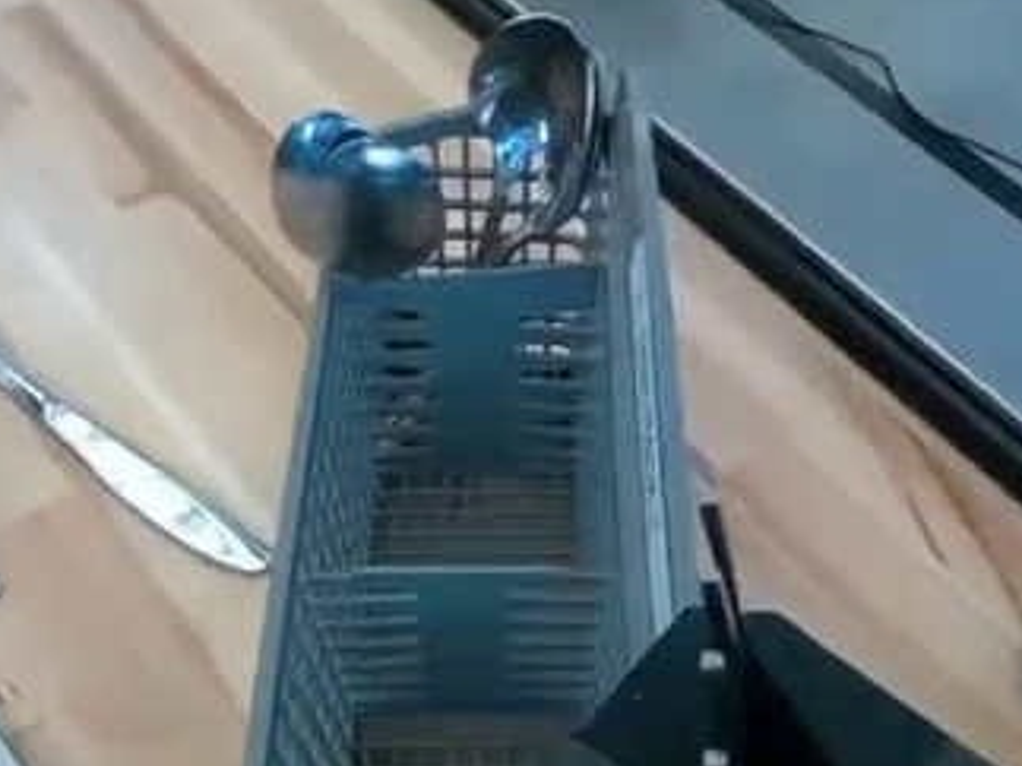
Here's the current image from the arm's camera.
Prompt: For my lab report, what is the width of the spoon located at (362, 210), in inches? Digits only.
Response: 2.0

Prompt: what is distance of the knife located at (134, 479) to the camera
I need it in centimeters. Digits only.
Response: 41.2

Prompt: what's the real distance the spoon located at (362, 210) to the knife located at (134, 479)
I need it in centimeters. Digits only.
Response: 18.9

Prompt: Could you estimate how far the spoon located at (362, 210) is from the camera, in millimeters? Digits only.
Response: 292

